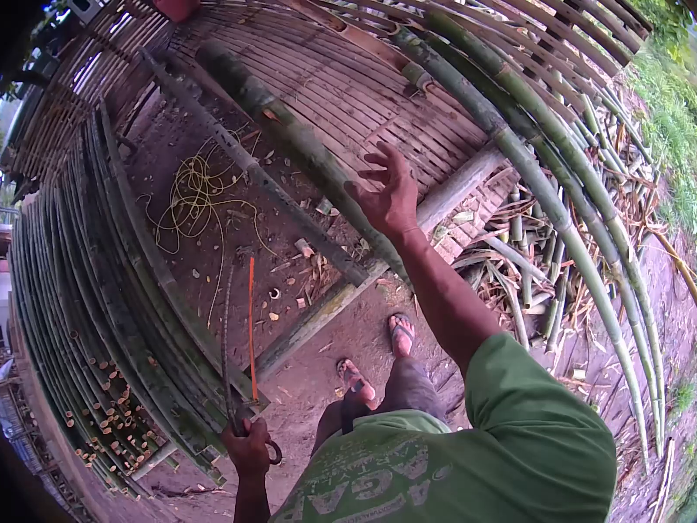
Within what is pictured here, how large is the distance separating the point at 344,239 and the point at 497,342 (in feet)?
3.320

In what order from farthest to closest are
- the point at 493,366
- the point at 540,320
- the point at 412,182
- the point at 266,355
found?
the point at 540,320
the point at 266,355
the point at 412,182
the point at 493,366

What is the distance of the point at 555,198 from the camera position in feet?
1.667

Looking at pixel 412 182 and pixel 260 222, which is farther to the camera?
pixel 260 222

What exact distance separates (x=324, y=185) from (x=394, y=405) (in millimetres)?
515

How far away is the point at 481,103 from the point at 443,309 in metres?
0.485

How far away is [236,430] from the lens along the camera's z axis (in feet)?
1.043

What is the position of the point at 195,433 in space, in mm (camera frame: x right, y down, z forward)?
(-475, 515, 589)

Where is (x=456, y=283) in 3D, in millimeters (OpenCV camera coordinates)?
(144, 30, 339)

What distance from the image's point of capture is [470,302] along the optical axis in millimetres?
319

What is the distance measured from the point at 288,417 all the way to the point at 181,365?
0.762 metres

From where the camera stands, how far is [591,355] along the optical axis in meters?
1.057

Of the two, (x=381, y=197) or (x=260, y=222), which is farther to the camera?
(x=260, y=222)

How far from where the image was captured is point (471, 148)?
2.075 feet

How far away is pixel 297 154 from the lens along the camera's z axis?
0.461m

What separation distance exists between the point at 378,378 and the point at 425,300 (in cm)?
101.6

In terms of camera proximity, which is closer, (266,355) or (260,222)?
(266,355)

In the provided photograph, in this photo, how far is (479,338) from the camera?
0.306 meters

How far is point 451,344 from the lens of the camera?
13.10 inches

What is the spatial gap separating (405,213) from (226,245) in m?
1.211

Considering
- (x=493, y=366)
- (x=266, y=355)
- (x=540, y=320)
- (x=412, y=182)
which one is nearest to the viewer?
(x=493, y=366)

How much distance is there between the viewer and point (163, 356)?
69.3cm

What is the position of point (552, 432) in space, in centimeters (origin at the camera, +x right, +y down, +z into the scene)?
(15.9, 13.8, 13.4)
